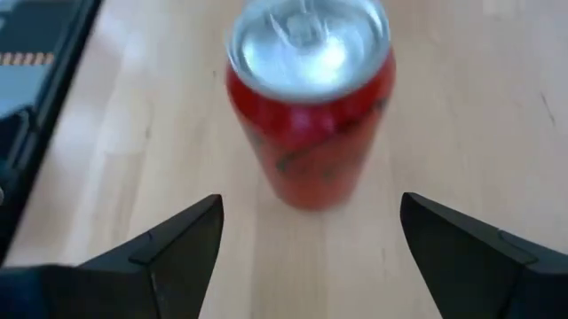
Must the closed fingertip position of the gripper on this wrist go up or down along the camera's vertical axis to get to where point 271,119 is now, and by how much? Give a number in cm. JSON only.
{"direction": "up", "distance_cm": 3.4}

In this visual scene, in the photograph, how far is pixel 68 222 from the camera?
21.6 centimetres

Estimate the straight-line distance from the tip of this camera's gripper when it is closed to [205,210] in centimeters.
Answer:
4.1

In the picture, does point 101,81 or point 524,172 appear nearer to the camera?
point 524,172

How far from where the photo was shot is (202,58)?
10.24 inches

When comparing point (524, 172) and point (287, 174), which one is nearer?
point (287, 174)

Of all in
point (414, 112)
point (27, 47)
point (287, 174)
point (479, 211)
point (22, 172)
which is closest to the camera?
point (287, 174)

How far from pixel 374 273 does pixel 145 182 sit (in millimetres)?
176

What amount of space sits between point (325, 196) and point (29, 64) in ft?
1.056

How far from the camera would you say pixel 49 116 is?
0.848 feet

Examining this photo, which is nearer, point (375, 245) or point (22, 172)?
point (375, 245)

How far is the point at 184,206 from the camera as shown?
209 millimetres

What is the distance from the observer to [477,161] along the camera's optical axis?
0.635 ft

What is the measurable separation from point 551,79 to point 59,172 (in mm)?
388

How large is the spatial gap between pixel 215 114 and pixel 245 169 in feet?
0.185

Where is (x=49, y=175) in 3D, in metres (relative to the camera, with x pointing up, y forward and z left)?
(-0.013, 0.235, 0.193)

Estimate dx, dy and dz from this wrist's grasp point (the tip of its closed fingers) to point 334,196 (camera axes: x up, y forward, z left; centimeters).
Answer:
(-0.3, 6.0, -1.9)

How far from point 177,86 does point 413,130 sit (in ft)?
0.644

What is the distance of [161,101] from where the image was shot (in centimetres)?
24.8

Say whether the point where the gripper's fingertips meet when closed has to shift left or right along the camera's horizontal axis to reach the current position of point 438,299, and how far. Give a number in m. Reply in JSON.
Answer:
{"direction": "right", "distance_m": 0.035}

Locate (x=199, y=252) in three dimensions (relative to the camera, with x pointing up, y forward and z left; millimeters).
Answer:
(-27, 82, 24)

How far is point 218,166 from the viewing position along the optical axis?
0.217 metres

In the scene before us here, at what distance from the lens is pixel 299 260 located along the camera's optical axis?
185 millimetres

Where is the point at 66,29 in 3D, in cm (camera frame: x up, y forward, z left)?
(13.5, 29.6, 22.6)

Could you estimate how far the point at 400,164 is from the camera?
200 mm

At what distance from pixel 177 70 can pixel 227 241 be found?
0.161 m

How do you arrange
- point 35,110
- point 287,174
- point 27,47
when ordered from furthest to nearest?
point 27,47
point 35,110
point 287,174
